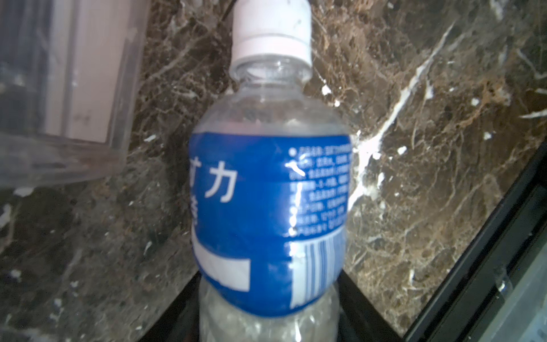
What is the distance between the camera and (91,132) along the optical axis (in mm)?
101

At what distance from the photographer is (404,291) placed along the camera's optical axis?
0.460 feet

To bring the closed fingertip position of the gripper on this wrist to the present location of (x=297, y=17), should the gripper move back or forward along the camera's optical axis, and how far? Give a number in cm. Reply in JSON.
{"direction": "back", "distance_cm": 2.6}

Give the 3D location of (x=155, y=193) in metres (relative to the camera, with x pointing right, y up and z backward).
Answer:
(-0.063, -0.015, -0.108)

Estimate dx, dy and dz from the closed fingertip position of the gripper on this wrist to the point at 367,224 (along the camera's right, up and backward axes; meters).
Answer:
(0.069, 0.013, -0.037)

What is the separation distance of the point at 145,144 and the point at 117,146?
14mm

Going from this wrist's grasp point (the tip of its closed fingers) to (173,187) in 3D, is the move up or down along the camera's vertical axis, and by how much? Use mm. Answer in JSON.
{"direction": "up", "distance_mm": 39}

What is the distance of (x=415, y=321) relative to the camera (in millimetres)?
144

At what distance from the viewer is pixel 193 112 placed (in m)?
0.108

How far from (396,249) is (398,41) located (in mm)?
133

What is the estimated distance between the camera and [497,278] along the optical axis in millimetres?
153

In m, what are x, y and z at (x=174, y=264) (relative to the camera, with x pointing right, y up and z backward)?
(-0.055, -0.054, -0.112)

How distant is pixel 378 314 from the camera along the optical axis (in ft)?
0.210

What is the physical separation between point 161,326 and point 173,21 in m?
0.129

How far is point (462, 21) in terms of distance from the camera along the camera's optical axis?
0.435ft

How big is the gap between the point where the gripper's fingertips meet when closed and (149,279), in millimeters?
70

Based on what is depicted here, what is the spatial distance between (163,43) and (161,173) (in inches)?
2.60

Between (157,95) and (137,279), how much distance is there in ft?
0.320

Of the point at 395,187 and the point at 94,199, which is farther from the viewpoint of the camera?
the point at 395,187

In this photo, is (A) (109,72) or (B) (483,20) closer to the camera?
(A) (109,72)

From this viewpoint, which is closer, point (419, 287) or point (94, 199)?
point (94, 199)

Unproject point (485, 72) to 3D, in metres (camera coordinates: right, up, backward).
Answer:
(0.157, 0.062, -0.139)

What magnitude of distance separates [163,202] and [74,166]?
0.047 meters

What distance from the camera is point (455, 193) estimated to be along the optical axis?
5.58 inches

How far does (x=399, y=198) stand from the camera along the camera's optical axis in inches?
5.28
